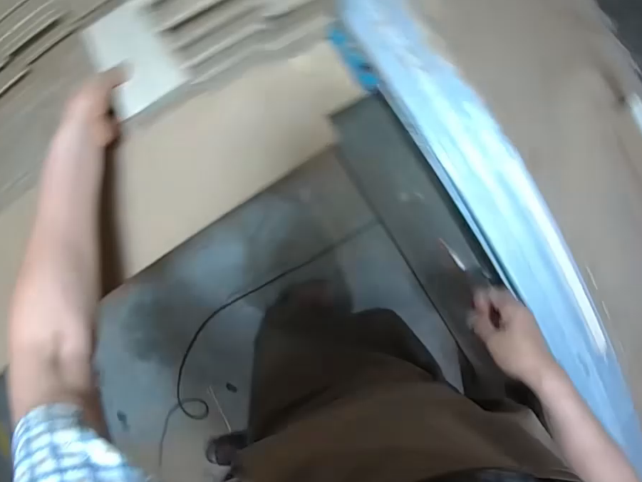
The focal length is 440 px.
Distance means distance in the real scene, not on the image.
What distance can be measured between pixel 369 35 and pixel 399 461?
0.584 m

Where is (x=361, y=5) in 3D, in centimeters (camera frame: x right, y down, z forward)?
(6.2, -36.3, 60.3)

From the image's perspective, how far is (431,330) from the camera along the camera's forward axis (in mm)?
1458

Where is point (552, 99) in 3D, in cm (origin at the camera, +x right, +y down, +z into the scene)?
(38.1, -22.6, 61.8)

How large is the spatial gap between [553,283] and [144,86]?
2.213ft

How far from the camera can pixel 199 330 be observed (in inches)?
56.19

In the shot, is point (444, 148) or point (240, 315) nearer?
point (444, 148)

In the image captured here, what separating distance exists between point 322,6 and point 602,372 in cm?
76.2

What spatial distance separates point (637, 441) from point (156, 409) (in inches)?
57.55

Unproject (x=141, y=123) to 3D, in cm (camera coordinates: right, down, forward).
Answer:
(-25.2, -15.9, 55.8)

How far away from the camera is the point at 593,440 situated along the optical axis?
15.62 inches

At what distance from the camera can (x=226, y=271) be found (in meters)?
1.416

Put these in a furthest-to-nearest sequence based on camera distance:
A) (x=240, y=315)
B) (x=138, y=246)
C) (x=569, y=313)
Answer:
1. (x=240, y=315)
2. (x=569, y=313)
3. (x=138, y=246)

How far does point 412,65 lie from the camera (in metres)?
0.605

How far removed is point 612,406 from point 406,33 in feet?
2.538

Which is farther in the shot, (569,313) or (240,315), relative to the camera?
(240,315)

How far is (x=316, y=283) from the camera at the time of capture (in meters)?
1.489

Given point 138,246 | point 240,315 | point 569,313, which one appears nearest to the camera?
point 138,246

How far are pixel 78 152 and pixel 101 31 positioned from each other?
20.8cm

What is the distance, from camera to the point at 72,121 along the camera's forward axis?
1.299 ft

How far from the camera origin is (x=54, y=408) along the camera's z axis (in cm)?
25.4

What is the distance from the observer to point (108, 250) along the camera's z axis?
0.566m
